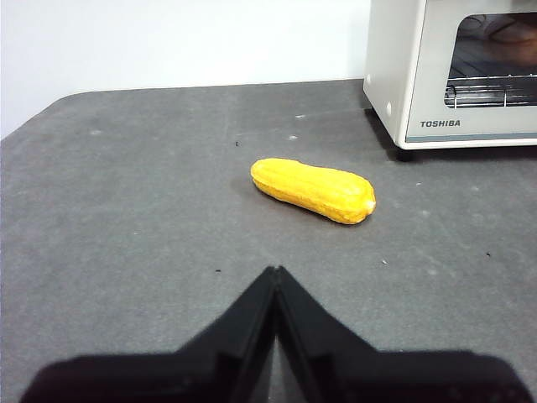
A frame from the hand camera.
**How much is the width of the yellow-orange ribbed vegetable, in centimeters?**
4.0 centimeters

